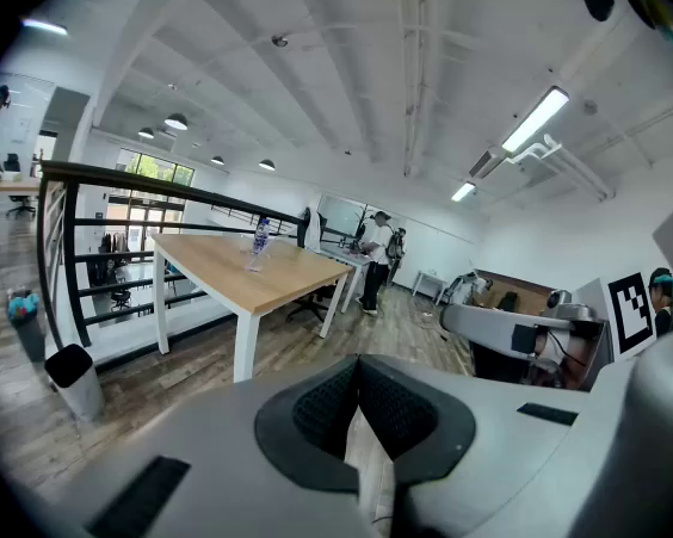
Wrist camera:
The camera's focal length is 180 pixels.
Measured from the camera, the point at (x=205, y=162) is 593.9 centimetres away.
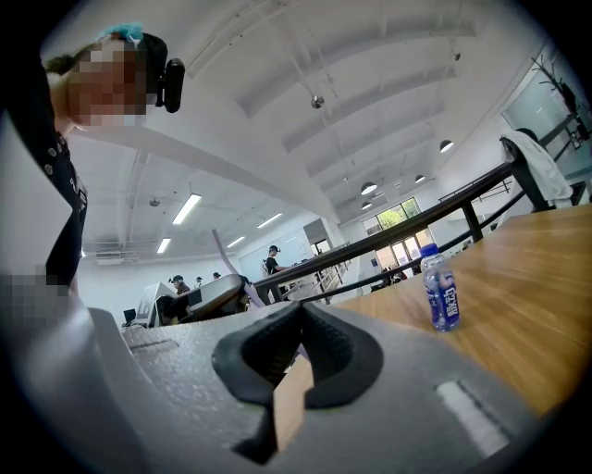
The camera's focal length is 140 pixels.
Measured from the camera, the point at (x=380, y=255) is 652.3 centimetres away.
